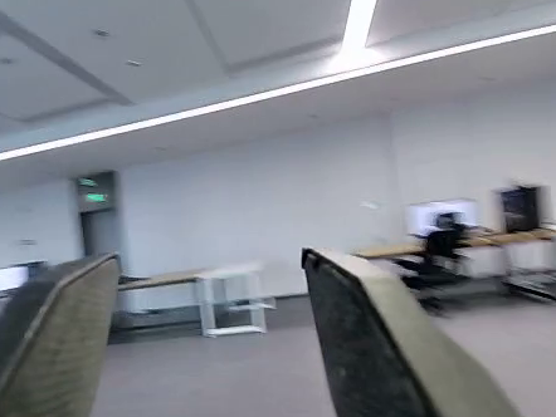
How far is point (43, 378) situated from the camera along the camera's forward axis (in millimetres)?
59

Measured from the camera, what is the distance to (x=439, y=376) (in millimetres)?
61

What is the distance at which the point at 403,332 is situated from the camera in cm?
6.6

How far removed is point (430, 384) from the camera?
0.06 meters

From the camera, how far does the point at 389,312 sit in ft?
0.23

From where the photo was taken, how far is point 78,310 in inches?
2.77

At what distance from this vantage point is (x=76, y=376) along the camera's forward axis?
6.8 centimetres

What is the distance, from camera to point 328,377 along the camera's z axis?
0.09 m

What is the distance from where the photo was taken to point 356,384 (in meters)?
0.07
